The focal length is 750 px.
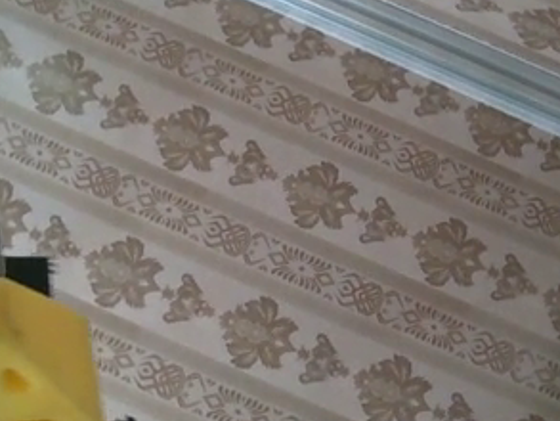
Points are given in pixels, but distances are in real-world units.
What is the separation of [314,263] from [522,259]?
20.1 centimetres

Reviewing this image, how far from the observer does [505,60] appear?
71.5 cm

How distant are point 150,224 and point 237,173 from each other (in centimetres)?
9.6

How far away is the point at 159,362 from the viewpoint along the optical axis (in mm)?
680

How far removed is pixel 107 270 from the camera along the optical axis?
0.698m

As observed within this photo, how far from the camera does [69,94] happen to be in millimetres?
736

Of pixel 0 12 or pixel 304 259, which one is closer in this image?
pixel 304 259

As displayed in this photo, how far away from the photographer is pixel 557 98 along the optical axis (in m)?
0.717

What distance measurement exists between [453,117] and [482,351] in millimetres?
229

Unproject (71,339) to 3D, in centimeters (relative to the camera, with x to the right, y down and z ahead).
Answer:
(-4.4, 2.8, 16.2)

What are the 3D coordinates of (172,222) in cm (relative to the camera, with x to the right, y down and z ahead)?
(-9.9, 1.2, 71.0)

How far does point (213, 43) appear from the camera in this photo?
2.460 ft

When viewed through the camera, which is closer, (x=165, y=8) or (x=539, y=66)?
(x=539, y=66)

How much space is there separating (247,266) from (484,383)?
0.245 meters

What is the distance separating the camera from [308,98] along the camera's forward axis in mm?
738

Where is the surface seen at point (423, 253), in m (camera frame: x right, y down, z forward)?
(0.137, 0.041, 0.705)

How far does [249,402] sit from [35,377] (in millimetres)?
548

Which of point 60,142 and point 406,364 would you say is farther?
point 60,142

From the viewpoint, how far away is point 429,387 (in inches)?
26.65

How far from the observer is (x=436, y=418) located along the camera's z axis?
0.671m

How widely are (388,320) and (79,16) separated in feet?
1.394
